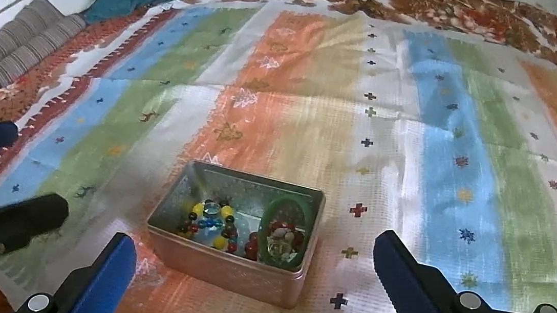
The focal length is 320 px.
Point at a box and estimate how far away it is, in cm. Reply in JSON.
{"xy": [253, 279], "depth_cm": 24.1}
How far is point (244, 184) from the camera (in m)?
0.31
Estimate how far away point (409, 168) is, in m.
0.37
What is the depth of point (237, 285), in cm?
25.9
